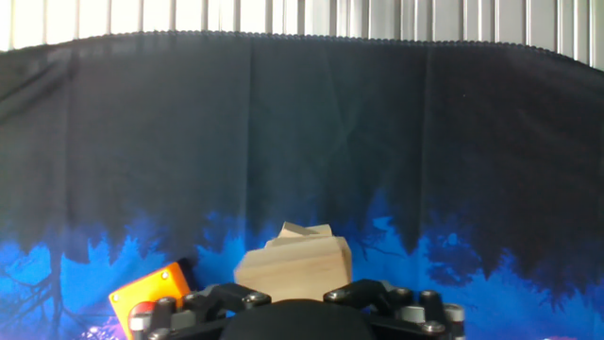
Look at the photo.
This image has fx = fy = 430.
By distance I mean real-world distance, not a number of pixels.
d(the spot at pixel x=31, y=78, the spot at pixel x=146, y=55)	14 cm
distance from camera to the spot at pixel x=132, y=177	53 cm
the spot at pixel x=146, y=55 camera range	53 cm
